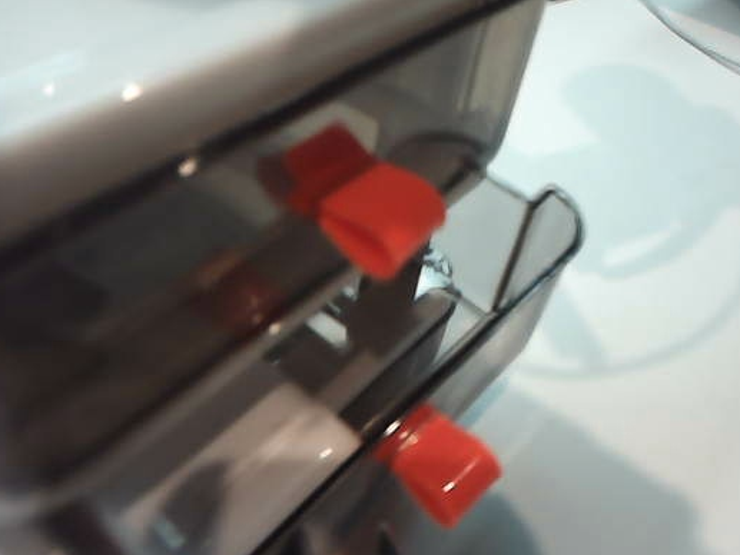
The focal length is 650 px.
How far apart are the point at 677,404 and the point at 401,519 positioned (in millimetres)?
113

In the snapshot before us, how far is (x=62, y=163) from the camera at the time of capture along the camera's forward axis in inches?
2.54

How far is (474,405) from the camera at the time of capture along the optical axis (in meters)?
0.23

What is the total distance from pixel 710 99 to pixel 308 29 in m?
0.37

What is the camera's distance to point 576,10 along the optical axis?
0.44 metres

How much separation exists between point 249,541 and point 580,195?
24.6 cm

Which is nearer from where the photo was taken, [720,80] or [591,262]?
[591,262]

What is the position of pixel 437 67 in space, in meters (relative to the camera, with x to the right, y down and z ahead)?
(0.011, -0.034, 0.108)

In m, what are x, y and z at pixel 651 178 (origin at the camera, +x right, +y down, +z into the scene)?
(0.142, -0.050, 0.323)

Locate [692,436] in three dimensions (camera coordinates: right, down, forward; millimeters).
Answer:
(114, 56, 223)

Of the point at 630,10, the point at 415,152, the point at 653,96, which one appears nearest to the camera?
the point at 415,152

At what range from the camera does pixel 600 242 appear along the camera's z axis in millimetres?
288

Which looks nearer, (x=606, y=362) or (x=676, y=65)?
(x=606, y=362)

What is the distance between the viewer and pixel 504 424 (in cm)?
22.1

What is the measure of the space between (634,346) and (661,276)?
0.149 ft

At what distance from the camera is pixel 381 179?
0.10 m

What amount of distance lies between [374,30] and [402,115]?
21 mm

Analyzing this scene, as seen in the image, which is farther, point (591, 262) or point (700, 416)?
point (591, 262)

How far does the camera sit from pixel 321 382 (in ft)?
0.53

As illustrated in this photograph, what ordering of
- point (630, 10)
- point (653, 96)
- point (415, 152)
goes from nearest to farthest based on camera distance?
point (415, 152)
point (653, 96)
point (630, 10)

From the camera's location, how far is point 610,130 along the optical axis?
349 millimetres

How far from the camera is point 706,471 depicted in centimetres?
21.5

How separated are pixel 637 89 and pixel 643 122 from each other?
0.115 feet
